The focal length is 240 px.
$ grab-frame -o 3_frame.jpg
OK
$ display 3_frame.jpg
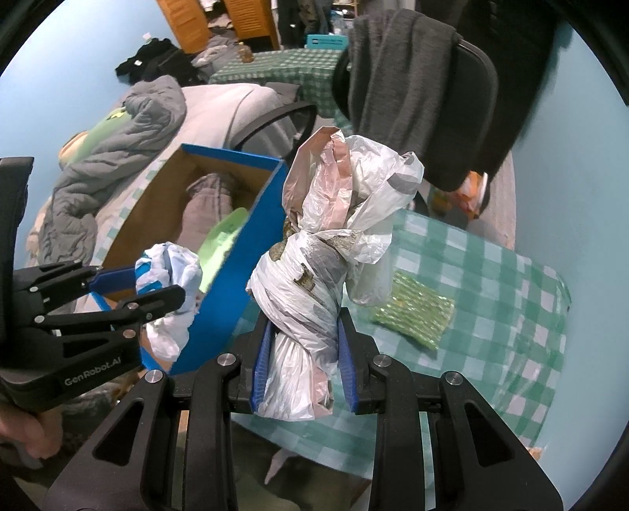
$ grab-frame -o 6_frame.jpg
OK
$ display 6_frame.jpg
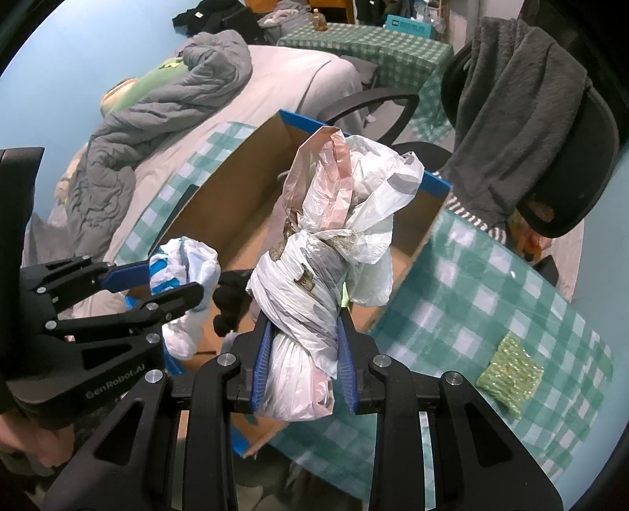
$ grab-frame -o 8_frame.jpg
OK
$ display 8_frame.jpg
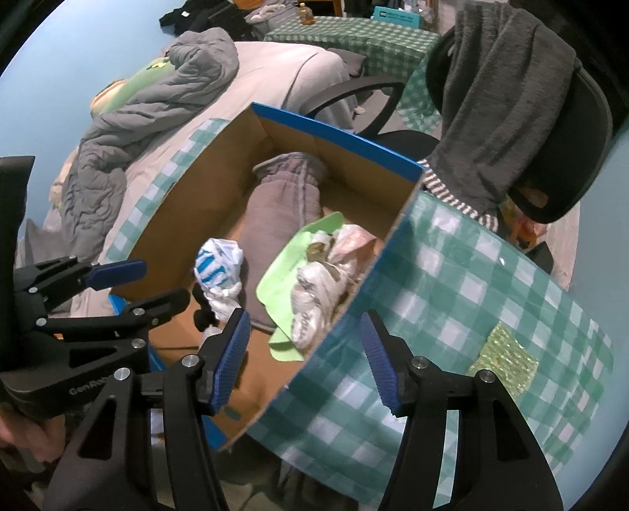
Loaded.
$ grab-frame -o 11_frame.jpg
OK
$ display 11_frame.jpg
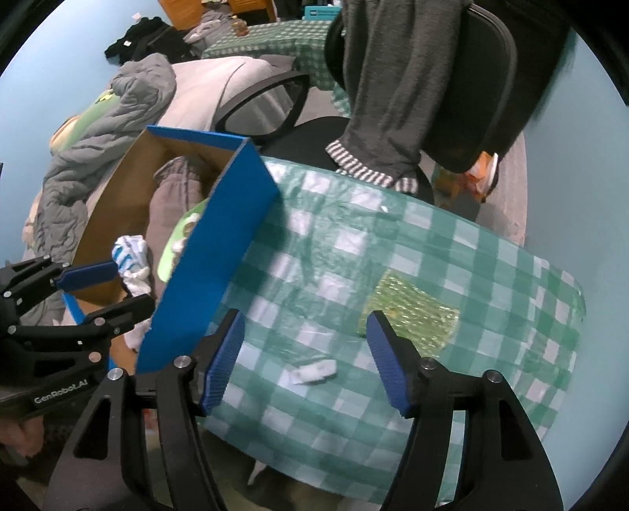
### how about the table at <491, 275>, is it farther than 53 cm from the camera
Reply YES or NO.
NO

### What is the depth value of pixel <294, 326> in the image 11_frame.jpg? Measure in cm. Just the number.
27.5

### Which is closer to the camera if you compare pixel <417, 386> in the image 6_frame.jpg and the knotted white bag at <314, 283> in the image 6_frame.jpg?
pixel <417, 386> in the image 6_frame.jpg

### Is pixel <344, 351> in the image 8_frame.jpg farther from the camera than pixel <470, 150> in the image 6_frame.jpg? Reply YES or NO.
NO

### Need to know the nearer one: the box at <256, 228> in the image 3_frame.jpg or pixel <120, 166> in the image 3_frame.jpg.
box at <256, 228> in the image 3_frame.jpg

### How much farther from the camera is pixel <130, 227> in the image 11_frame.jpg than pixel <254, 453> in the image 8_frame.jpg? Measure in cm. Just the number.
10.2

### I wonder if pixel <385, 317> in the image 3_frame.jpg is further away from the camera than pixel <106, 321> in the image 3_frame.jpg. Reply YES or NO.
YES

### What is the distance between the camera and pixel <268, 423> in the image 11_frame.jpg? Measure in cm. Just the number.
24.6

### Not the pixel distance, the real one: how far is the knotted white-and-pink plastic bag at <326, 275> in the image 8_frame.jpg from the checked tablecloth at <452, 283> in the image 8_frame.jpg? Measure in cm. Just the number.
16.0

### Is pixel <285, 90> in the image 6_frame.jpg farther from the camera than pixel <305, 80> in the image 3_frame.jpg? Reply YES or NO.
NO

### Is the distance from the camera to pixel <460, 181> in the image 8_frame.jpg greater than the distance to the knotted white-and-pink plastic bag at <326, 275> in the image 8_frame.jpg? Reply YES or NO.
YES

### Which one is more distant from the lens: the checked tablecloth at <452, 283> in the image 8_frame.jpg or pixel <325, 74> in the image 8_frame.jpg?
pixel <325, 74> in the image 8_frame.jpg

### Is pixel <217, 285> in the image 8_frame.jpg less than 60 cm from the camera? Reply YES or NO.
YES

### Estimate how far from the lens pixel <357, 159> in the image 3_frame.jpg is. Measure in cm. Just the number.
10.3

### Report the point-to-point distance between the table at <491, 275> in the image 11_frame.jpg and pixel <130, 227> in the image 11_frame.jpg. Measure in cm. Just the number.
55.5

